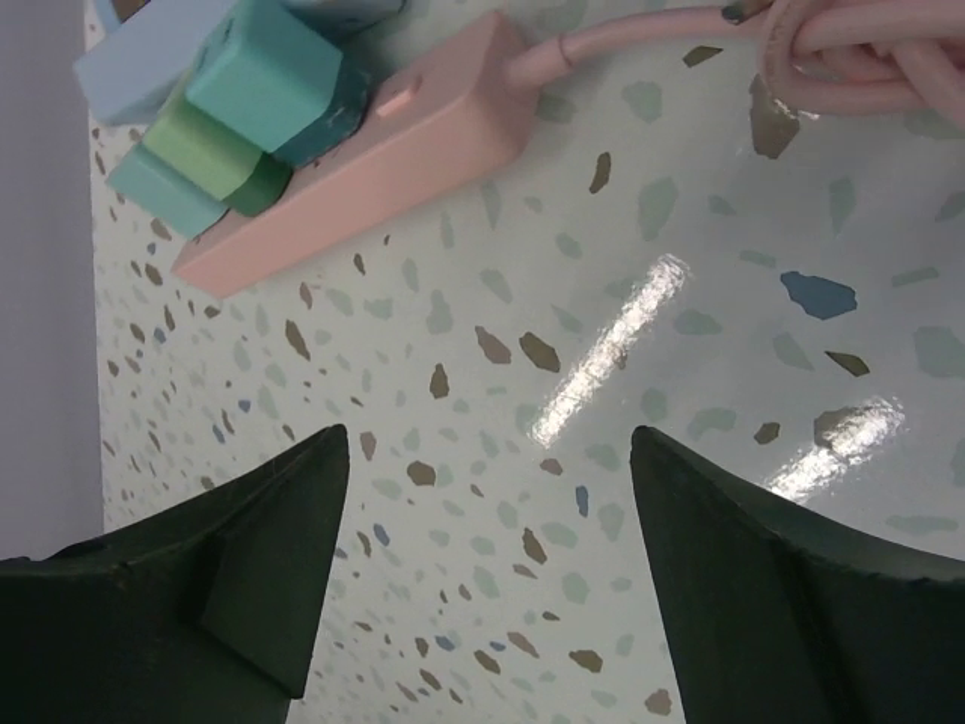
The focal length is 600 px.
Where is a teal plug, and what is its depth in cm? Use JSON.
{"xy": [279, 68], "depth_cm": 17.9}
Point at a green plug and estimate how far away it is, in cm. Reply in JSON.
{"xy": [213, 151], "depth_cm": 20.6}
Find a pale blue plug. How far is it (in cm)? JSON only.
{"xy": [145, 59], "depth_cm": 23.5}
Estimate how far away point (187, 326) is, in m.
0.392
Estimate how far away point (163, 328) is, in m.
0.412
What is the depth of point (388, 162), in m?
0.187
